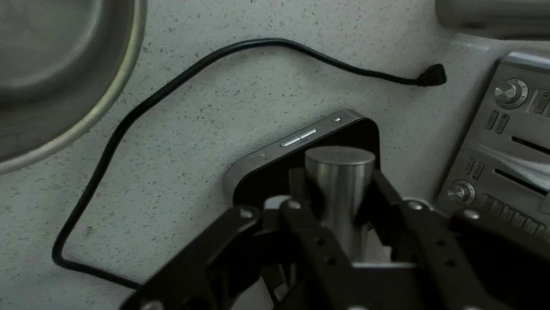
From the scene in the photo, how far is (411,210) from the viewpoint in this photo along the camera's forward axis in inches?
4.85

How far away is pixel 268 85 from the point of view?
12.04 inches

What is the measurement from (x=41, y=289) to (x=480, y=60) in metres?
0.56

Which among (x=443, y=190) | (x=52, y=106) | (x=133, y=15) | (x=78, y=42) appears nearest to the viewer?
(x=133, y=15)

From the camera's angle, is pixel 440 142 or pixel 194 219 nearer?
pixel 194 219

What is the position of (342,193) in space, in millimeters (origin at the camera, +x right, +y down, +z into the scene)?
(31, 18, 150)

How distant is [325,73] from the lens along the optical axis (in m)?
0.33

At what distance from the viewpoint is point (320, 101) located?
34.2 cm

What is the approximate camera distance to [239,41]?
275 millimetres

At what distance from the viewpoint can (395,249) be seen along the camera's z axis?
12.9cm

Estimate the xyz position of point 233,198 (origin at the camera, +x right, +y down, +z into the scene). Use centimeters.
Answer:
(-3.9, 4.0, 30.1)

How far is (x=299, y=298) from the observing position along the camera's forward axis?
8.4 centimetres

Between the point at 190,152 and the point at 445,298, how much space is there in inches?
10.05

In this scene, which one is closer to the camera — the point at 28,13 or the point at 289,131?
the point at 28,13

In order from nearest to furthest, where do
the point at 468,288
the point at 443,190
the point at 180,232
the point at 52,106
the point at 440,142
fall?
the point at 468,288
the point at 52,106
the point at 180,232
the point at 440,142
the point at 443,190

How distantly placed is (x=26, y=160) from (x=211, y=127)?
0.16 m

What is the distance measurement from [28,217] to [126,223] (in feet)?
0.24

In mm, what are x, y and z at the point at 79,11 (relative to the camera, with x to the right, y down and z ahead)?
(-127, -93, 213)

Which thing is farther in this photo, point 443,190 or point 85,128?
point 443,190

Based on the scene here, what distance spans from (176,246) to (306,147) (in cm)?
16.9

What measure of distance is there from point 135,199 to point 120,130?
91mm

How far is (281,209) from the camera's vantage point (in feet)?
0.41

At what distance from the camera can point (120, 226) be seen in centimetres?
29.9
